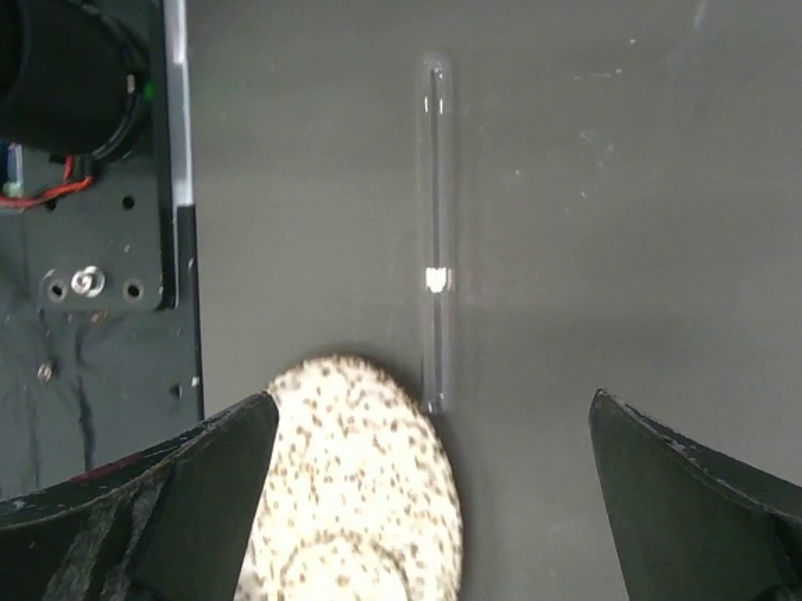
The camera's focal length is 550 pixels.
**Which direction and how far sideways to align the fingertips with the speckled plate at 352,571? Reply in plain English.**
The horizontal offset in the image from the tool tip to the speckled plate at 352,571 is 40 millimeters left.

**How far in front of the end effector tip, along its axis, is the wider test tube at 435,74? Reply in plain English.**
Projected onto the approach axis, the distance from the fingertips to the wider test tube at 435,74 comes to 149 millimeters.

